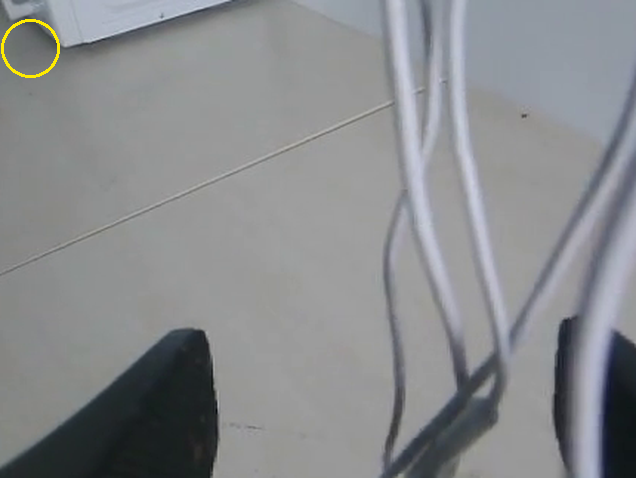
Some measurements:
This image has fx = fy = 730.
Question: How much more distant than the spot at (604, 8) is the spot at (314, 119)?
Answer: 16.5 cm

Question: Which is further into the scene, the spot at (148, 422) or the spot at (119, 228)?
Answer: the spot at (119, 228)

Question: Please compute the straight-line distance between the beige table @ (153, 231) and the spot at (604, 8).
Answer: 44.4 cm

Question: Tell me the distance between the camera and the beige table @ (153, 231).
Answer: 65.7 cm

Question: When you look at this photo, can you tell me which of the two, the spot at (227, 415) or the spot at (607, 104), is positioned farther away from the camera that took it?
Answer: the spot at (607, 104)

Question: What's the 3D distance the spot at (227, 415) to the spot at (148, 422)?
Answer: 41.4 cm

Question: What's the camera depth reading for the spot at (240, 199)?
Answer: 68.2 cm

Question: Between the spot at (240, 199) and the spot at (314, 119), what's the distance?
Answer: 15.0 cm

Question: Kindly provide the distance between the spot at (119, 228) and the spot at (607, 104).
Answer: 46.3 cm

